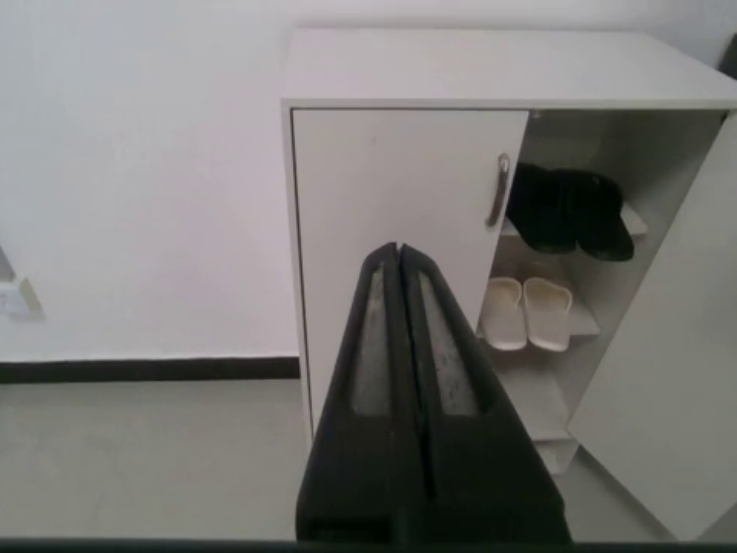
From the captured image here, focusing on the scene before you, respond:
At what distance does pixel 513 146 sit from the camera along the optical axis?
20.02 inches

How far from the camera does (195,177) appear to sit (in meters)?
0.785

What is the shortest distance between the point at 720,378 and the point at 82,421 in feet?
3.596

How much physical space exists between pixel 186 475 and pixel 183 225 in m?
0.471

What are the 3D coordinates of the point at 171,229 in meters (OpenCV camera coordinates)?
(-0.334, -0.079, 0.842)

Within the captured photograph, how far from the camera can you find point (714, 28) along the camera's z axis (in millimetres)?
709

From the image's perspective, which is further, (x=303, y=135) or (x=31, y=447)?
(x=31, y=447)

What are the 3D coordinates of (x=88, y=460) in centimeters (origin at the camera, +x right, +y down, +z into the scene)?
(-54.1, 35.4, 94.8)

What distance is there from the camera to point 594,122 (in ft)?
2.562

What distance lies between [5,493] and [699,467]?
1.141m

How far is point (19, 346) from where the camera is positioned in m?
0.992

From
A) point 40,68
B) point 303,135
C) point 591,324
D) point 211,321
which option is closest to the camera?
point 303,135

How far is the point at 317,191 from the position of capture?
1.683 feet

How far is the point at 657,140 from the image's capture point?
656 millimetres

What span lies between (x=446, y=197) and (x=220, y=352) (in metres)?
0.679

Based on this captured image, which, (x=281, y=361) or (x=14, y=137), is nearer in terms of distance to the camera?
(x=14, y=137)

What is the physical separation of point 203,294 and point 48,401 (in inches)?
17.18

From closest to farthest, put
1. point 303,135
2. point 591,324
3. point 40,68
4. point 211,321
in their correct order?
point 303,135 < point 40,68 < point 591,324 < point 211,321

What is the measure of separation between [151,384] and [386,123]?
84.7 centimetres

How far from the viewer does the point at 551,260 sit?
93.4 cm

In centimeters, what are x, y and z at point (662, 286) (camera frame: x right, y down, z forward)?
(37.3, 1.3, 64.6)

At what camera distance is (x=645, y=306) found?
0.674 meters
